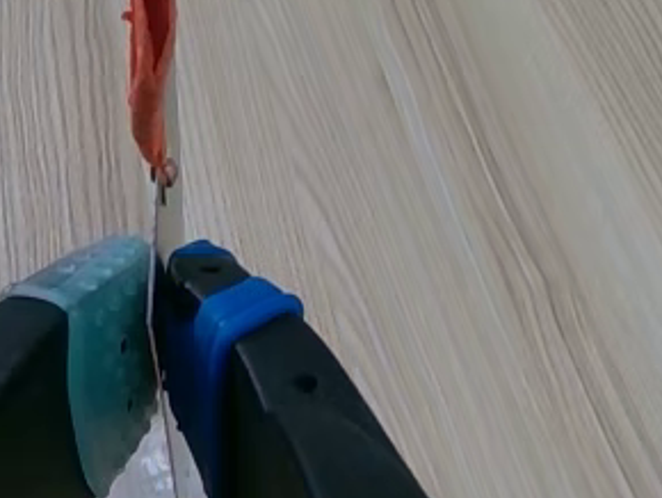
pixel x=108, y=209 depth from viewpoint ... 17.9in.
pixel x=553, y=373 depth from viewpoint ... 16.8in.
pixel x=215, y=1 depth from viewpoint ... 21.0in.
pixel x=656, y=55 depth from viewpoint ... 21.1in.
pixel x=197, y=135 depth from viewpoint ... 19.0in.
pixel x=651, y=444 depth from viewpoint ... 16.3in.
